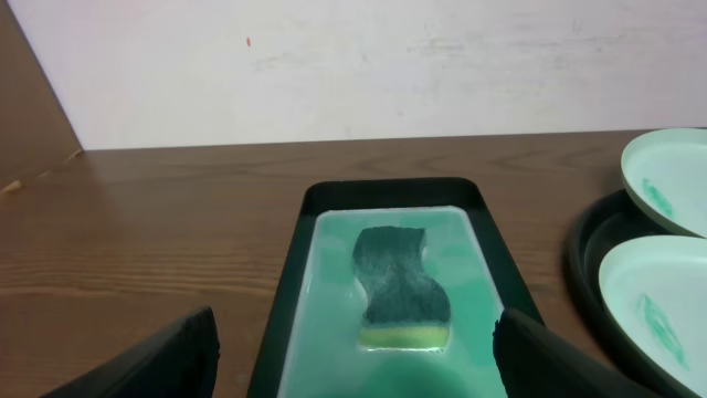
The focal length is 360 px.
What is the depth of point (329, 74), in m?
0.545
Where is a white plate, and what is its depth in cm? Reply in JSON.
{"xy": [654, 266], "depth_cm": 30.9}
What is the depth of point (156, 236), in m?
0.413
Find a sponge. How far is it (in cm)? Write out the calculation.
Location: (409, 311)
Edges: (363, 287), (442, 287)
Apparent span = 442 - 363 = 79 px
Actual span ~ 6.8 cm
Depth = focal length * actual span / apparent span = 360 * 6.8 / 79 = 31.0 cm
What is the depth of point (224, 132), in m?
0.604
